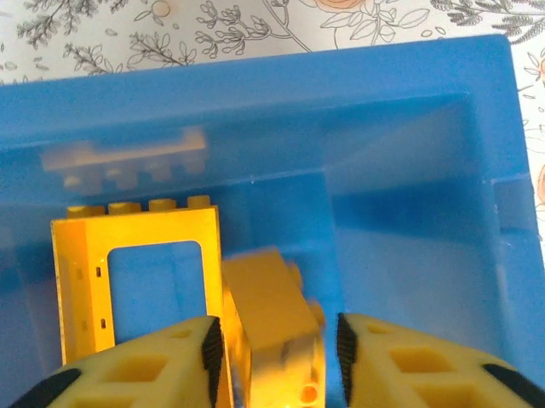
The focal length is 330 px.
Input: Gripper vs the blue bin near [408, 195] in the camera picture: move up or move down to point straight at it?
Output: up
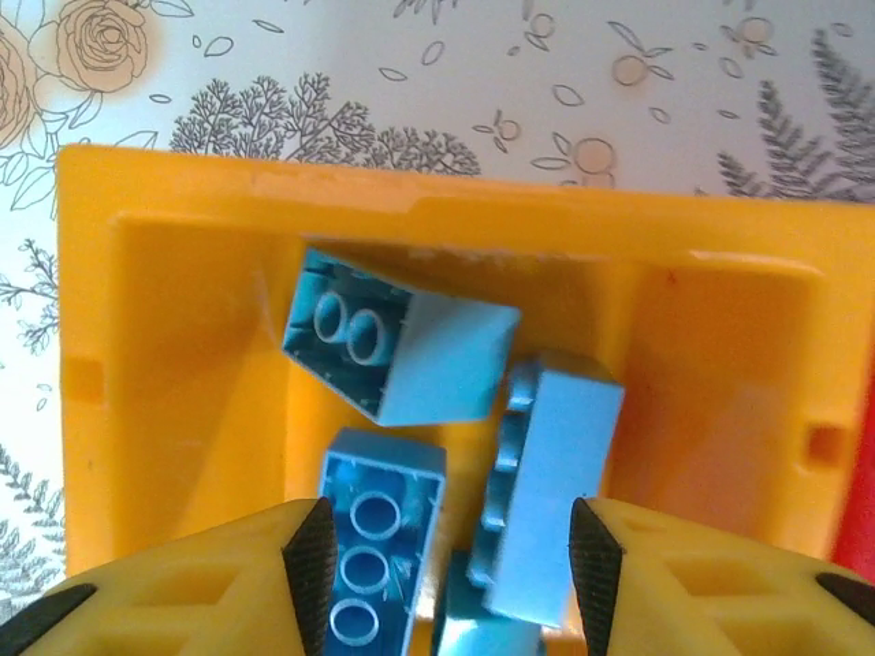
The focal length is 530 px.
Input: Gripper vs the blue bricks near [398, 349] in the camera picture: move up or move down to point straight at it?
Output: up
